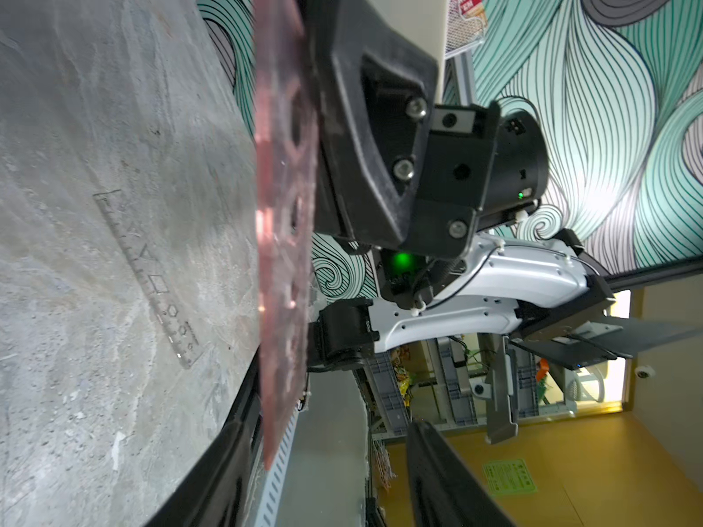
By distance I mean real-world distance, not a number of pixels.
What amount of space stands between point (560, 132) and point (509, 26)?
21.7 centimetres

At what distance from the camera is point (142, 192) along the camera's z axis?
27.0 cm

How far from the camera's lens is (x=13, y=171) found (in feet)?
0.56

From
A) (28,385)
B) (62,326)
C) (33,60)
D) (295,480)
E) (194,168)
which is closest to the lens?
(28,385)

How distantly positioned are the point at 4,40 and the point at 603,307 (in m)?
0.58

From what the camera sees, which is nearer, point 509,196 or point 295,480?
point 509,196

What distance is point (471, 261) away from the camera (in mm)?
302

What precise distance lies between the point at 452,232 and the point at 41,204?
257 mm

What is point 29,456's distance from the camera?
0.15m

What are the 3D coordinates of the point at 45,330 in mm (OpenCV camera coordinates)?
(-190, 39, 168)

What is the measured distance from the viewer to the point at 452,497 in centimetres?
6.5

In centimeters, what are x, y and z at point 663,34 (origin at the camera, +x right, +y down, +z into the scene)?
(53.2, -36.8, 56.1)

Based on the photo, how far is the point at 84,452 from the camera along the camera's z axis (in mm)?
172

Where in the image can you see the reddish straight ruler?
(281, 273)

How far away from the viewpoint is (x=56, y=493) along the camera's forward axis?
0.502ft

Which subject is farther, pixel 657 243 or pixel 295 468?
pixel 657 243

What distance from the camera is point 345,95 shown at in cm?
6.9

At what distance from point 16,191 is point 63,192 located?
0.03m
